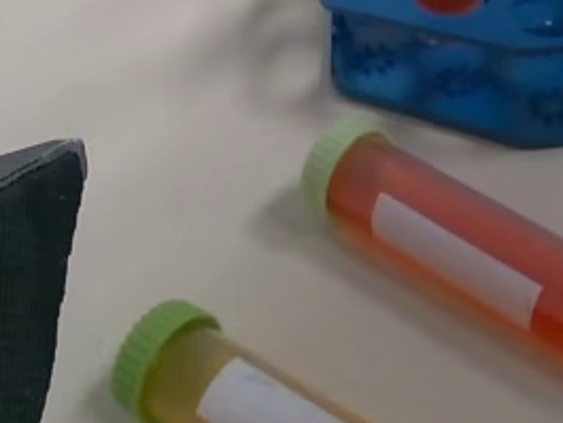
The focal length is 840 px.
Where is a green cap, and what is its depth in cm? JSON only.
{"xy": [173, 317], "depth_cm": 22.8}
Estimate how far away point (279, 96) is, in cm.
32.3
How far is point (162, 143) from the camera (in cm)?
31.5
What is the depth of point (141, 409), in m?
0.219
